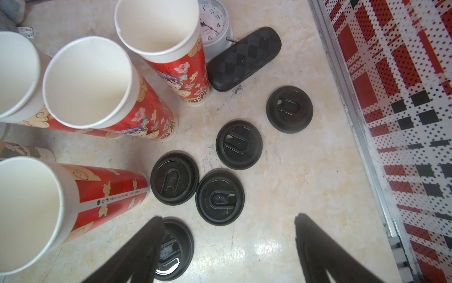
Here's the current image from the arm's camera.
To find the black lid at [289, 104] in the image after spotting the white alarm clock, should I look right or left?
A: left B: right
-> B
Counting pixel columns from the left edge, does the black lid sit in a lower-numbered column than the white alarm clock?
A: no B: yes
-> A
